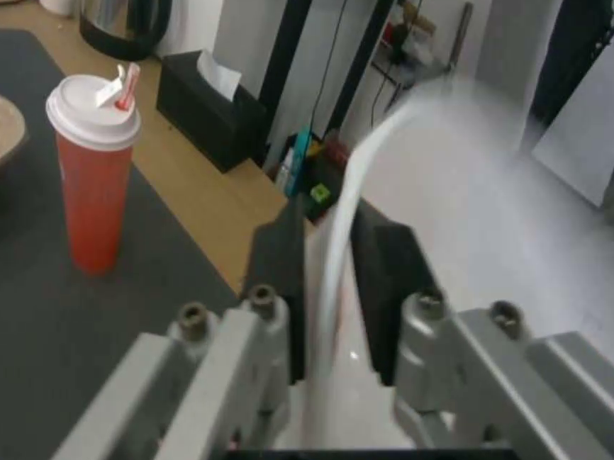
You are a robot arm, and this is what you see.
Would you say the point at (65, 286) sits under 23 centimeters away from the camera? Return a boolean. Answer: false
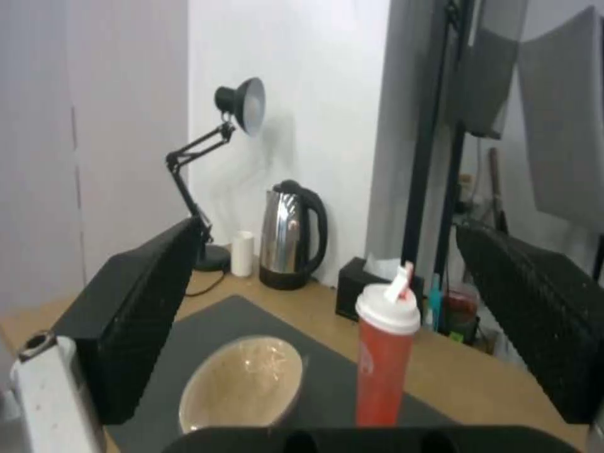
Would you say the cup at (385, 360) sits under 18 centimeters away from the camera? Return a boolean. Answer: false
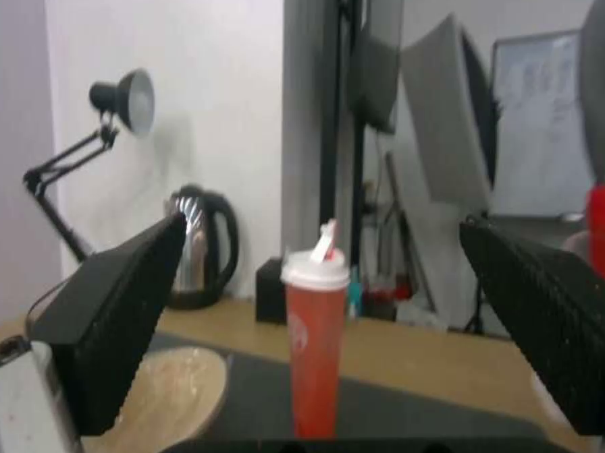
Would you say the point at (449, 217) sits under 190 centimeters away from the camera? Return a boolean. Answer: false
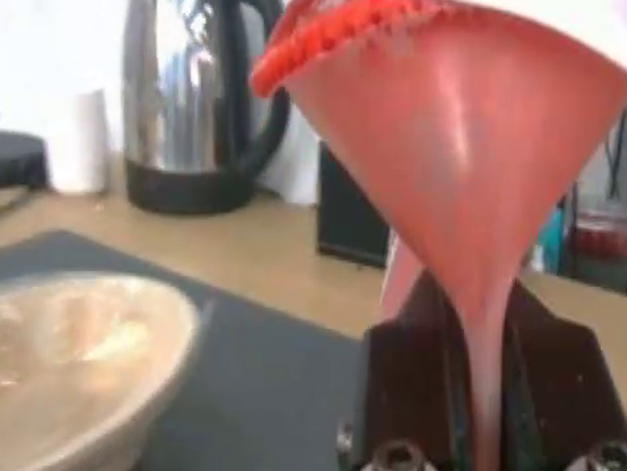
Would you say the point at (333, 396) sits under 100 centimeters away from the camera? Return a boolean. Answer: true
